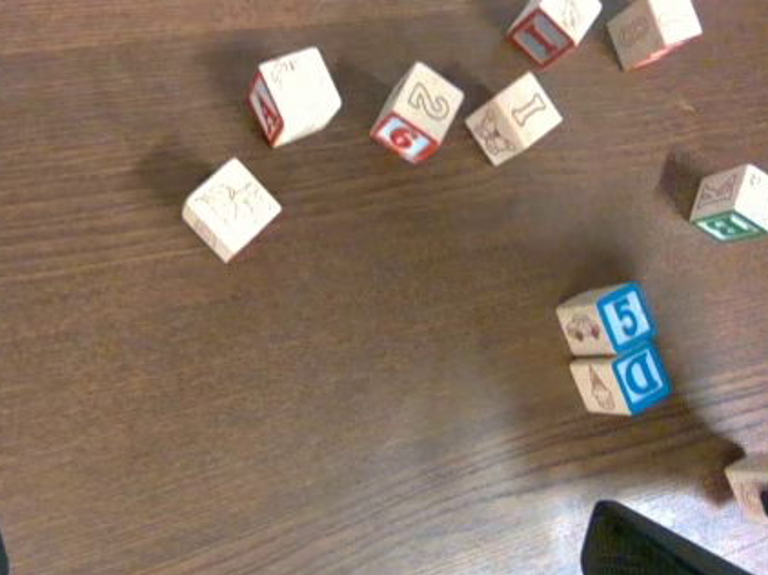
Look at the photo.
When listing objects in order starting from the image's left edge, does the green-marked block at (727, 226) come after or before the gripper?
after
A vertical line starts at the photo's centre and slides sideways. To reach a side edge without ever crossing the green-marked cube at (739, 193), which way should it slide, left or right?
left
If I flick the green-marked block at (727, 226) sideways toward whichever left-or-right border of the image is closest, does it go left or right?
right
